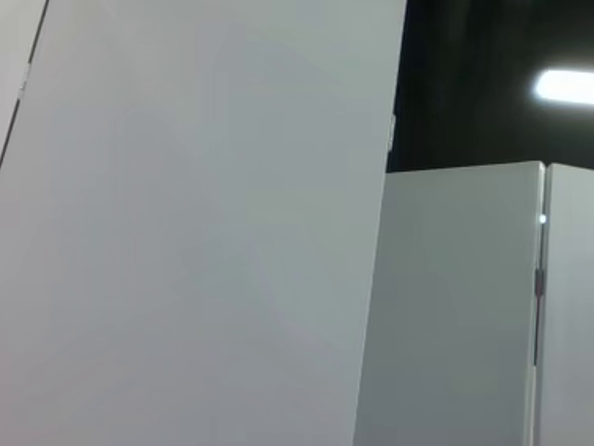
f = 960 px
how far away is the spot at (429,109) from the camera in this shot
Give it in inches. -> 187.4
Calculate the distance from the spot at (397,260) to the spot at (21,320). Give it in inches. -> 30.4
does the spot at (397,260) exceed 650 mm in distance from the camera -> yes
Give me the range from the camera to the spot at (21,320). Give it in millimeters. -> 921
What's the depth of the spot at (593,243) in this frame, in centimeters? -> 146.8
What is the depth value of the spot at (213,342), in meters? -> 0.923
